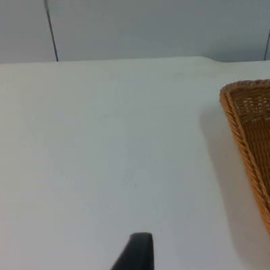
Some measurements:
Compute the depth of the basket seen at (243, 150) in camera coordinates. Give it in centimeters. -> Roughly 52.1 cm from the viewpoint.
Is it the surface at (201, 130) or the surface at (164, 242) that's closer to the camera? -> The surface at (164, 242).
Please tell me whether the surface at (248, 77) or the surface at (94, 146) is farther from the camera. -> It's the surface at (248, 77).
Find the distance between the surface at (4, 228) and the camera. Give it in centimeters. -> It's 51.7 cm away.
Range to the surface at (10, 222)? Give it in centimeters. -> Close to 52.5 cm.
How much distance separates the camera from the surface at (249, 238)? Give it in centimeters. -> It's 49.3 cm away.
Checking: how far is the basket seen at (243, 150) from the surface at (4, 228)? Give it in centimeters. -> I'd say 30.9 cm.
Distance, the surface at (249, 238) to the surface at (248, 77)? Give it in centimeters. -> That's roughly 35.8 cm.
